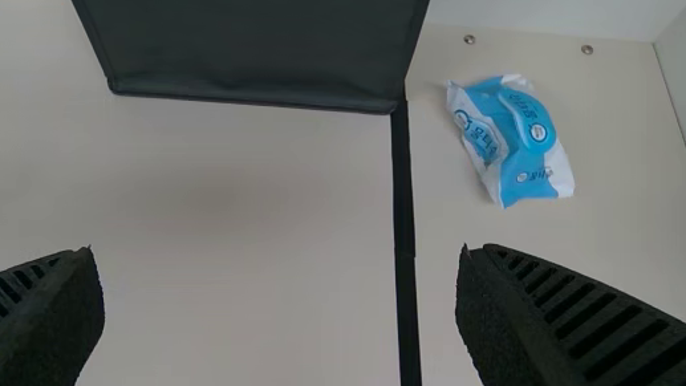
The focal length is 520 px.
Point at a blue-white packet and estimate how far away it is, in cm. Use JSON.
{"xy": [510, 139], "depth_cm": 46.6}
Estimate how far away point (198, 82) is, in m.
0.512
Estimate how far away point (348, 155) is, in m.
0.512
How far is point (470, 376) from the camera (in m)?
0.430
